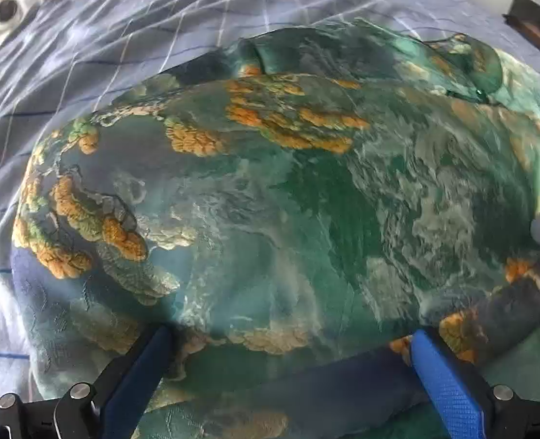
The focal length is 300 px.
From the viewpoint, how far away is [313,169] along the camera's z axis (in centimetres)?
11.9

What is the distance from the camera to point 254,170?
0.117 metres

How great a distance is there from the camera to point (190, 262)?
0.339ft

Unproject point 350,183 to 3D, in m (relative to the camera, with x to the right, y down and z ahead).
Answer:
(0.032, -0.015, 0.118)

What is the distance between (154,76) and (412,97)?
0.165 meters

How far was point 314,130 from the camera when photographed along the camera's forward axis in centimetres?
12.9

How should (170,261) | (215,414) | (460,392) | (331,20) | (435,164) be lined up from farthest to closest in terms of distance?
(331,20) → (435,164) → (170,261) → (215,414) → (460,392)

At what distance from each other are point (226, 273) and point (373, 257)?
2.15 inches

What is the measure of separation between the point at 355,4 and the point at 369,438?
0.489m

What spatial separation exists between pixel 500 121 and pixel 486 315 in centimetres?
13.9

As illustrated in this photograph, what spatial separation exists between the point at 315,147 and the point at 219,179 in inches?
1.67

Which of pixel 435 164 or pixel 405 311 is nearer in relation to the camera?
pixel 405 311

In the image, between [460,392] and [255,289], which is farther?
[255,289]

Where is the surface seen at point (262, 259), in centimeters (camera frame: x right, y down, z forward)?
(-0.3, 1.4, 10.4)

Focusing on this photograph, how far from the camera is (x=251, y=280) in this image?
10.1 cm

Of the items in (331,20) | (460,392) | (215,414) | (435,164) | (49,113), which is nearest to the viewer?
(460,392)

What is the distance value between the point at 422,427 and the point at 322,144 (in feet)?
0.392

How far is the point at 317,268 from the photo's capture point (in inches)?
4.09

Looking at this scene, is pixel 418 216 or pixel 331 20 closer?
pixel 418 216

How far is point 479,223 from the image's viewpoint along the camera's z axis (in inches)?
4.71

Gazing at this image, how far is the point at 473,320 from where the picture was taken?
0.098 metres

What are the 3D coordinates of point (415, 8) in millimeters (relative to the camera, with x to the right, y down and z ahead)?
(237, -371, 378)

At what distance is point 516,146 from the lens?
147 mm
